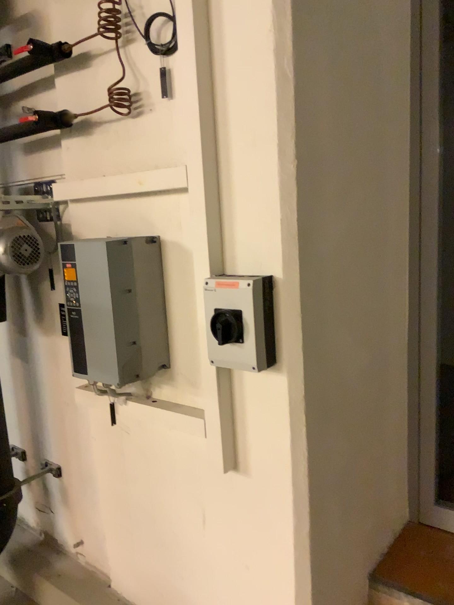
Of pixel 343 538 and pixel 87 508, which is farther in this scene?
pixel 87 508

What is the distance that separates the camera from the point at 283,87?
3.90ft

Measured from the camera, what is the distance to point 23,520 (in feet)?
7.58

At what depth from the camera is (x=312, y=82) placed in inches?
49.9

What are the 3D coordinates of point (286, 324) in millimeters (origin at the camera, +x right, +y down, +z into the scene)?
(152, 70, 1265)

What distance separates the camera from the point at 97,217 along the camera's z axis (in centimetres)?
167

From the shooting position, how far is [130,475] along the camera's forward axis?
1782 millimetres

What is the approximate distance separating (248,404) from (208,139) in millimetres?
720

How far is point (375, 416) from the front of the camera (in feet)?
5.61

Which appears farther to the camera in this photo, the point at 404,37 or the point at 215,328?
the point at 404,37

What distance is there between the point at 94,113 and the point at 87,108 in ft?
0.14

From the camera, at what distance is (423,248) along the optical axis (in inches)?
72.7

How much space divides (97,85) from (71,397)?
1.19m

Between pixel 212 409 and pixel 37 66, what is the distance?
1171 millimetres

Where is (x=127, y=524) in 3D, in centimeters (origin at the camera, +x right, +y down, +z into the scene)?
(-36, 84, 184)

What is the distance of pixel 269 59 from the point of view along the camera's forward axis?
1.19 meters

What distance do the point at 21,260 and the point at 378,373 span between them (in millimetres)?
1228

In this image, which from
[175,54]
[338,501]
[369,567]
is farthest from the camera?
[369,567]

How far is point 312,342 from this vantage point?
1.33 metres

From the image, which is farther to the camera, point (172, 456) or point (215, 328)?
point (172, 456)

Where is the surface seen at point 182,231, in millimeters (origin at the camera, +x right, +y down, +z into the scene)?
(-125, -183, 1429)

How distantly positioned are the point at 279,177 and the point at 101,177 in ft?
2.14

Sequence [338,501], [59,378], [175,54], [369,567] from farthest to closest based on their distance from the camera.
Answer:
[59,378] → [369,567] → [338,501] → [175,54]
